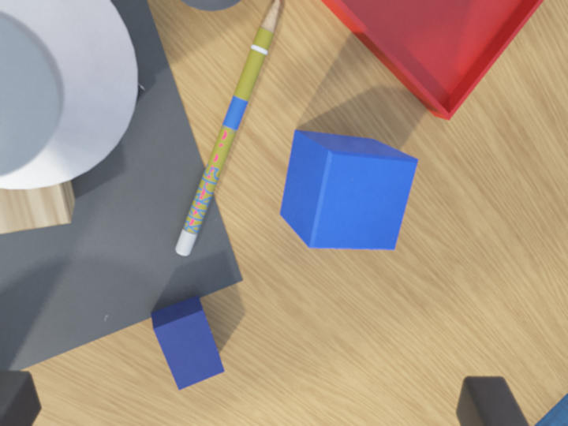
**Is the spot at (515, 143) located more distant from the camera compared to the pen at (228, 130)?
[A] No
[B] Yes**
[B]

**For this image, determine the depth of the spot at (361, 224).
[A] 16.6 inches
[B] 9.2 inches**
[B]

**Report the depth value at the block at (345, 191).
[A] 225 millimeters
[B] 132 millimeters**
[A]

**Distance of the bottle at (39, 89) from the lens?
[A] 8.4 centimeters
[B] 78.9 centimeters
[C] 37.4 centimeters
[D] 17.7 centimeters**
[A]

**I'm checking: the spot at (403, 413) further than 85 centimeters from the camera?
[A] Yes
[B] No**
[B]

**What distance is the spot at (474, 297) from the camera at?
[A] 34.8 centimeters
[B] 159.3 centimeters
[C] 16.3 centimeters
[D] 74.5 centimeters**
[A]

